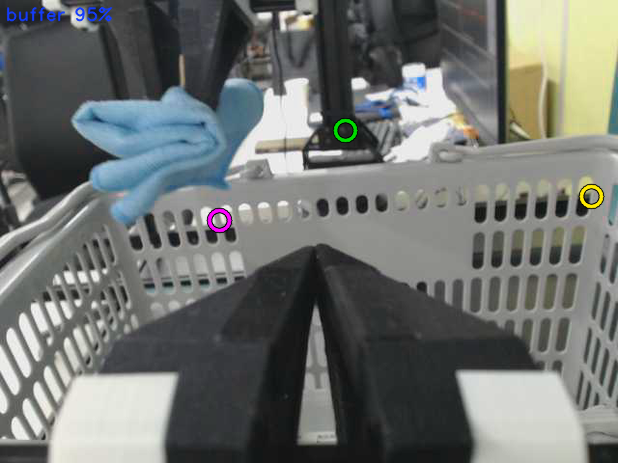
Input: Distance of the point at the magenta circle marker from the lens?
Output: 42.7 cm.
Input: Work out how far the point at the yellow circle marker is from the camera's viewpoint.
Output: Maybe 40.4 cm.
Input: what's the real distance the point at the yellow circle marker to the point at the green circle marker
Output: Looks like 45.1 cm.
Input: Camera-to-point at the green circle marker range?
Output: 82.0 cm, roughly.
